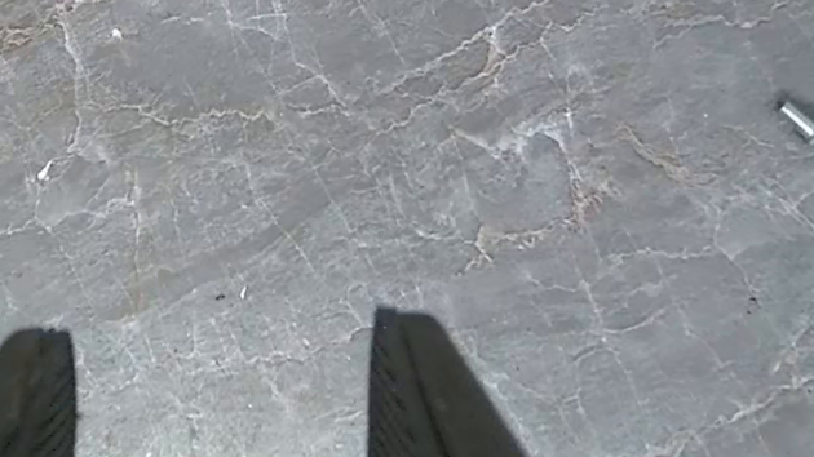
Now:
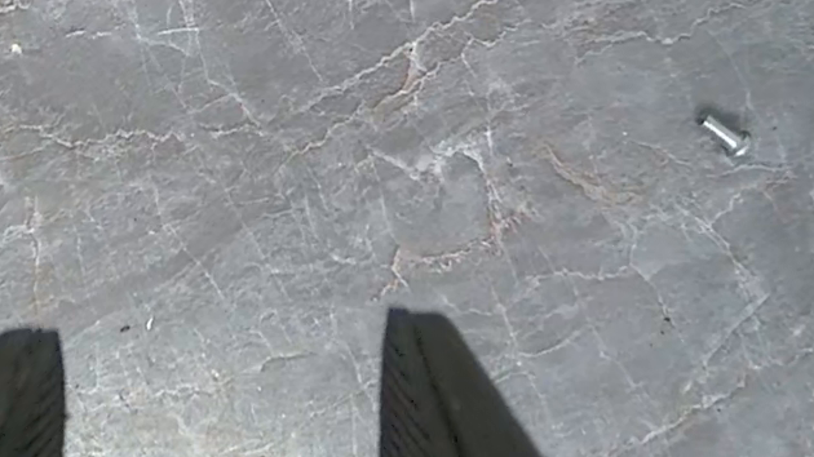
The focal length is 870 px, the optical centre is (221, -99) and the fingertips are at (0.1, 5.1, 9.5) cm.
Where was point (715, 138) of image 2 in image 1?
[792, 123]
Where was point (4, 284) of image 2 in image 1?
[107, 253]
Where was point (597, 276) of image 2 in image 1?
[681, 255]
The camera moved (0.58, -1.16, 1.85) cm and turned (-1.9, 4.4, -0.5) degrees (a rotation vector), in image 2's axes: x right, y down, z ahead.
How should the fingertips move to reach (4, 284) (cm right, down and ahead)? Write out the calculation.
Same point in image 1: (107, 253)
Lens distortion: small
With the camera's turn undone = (107, 253) rotated by (1.9, -4.4, 0.5) degrees = (37, 223)
Disparity in y = 223 - 284 = -61 px
Pixels from centre = 223 - (-99) = 322 px
Depth = (focal length × move down - pixels from centre × move ahead) / disparity = (870 × (-1.16) - 322 × 1.85) / (-61) = (-1009.2 - 595.7) / (-61) = -1604.9 / (-61) = 26.3 cm
Right of the camera ≈ -6.6 cm
Down from the camera ≈ 10.9 cm
Offset = (right, down, depth) - fingertips = (-6.6, 10.9, 26.3) - (0.1, 5.1, 9.5) = (-6.7, 5.8, 16.8) cm
Between the fingers? no
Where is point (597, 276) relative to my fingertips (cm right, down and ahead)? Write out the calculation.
Same point in image 1: (681, 255)
Lens distortion: small
With the camera's turn undone = (681, 255) rotated by (1.9, -4.4, 0.5) degrees = (591, 213)
Disparity in y = 213 - 276 = -63 px
Pixels from centre = 213 - (-99) = 312 px
Depth = (focal length × move down - pixels from centre × move ahead) / disparity = (870 × (-1.16) - 312 × 1.85) / (-63) = (-1009.2 - 577.2) / (-63) = -1586.4 / (-63) = 25.2 cm
Right of the camera ≈ 10.9 cm
Down from the camera ≈ 10.2 cm
Offset = (right, down, depth) - fingertips = (10.9, 10.2, 25.2) - (0.1, 5.1, 9.5) = (10.8, 5.1, 15.7) cm
Between the fingers? no
